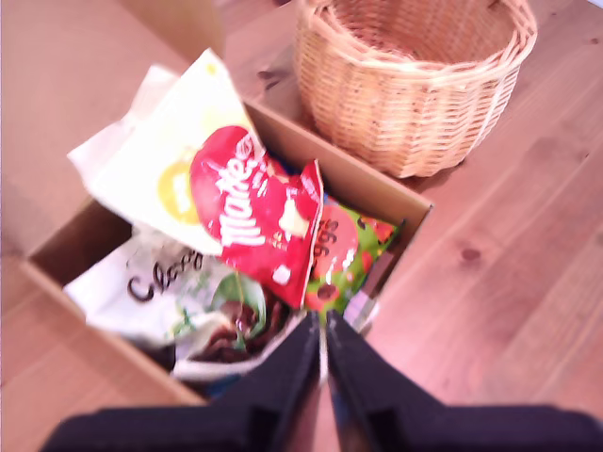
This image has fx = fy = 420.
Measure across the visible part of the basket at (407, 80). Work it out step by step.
Real size: about 17.4 cm
Edges: (300, 88), (512, 88)
Size in pixels = 512 - 300 = 212 px
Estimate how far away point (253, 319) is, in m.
0.295
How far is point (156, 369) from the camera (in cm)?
24.3
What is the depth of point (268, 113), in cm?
34.6
